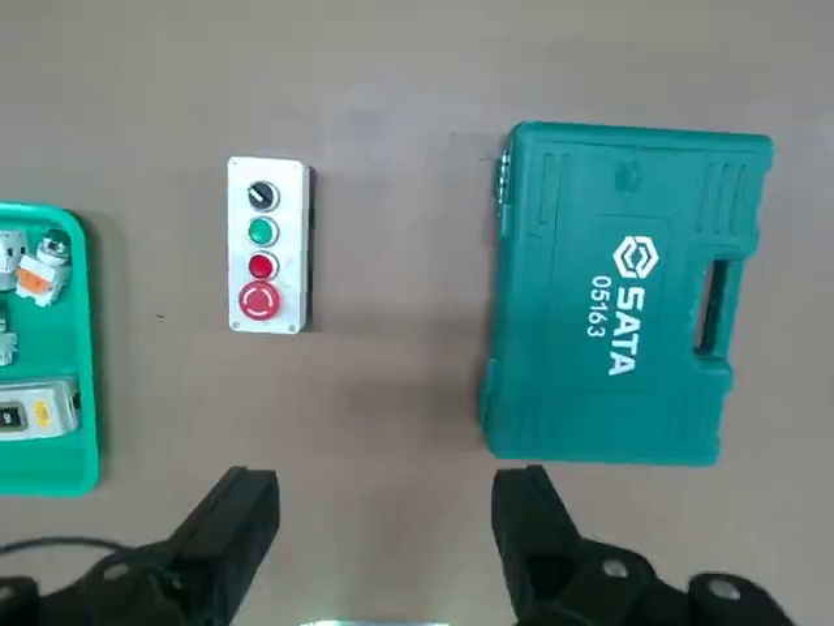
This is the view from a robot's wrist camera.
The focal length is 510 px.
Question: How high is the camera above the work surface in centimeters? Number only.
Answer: 56.2

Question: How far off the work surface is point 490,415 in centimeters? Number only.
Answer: 5.8

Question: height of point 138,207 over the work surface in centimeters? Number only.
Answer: 0.0

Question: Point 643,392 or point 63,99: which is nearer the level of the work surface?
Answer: point 63,99

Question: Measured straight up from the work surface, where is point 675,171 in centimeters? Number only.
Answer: 7.2

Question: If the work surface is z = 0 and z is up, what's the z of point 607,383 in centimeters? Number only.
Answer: 7.3

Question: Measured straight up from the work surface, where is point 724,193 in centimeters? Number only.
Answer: 7.0

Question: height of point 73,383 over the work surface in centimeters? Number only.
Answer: 1.7

